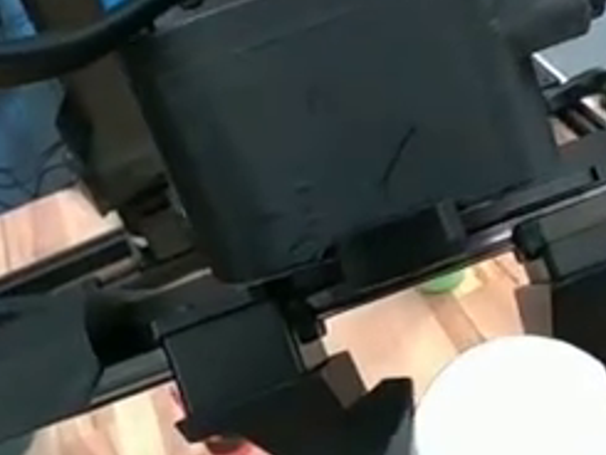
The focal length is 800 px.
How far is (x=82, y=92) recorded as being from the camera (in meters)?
0.568

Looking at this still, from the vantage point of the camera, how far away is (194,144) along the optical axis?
0.099 meters

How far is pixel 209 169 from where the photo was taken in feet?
0.325

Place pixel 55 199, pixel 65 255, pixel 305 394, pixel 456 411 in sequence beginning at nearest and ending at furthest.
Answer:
pixel 456 411 → pixel 305 394 → pixel 65 255 → pixel 55 199

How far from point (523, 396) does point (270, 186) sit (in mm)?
39

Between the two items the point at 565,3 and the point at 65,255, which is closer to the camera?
the point at 565,3

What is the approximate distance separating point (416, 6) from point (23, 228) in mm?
771

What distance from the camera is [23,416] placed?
0.157 metres

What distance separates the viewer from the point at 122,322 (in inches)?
6.61

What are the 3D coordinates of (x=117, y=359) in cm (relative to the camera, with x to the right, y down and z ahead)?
(-3.5, 2.6, 16.4)

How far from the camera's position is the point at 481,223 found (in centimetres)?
15.8

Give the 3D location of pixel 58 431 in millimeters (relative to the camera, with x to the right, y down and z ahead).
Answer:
(-176, 151, 624)

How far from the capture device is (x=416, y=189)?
3.84 inches

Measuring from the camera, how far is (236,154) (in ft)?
0.321

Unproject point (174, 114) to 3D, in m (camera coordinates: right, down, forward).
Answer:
(-0.014, -0.013, 0.099)

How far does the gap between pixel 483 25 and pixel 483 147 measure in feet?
0.047

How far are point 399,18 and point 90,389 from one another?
9.5cm

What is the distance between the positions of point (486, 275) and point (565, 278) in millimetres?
488

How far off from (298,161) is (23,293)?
672mm

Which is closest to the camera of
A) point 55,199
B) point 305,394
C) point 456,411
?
point 456,411

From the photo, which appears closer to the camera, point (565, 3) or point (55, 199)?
point (565, 3)

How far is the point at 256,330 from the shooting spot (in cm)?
15.3
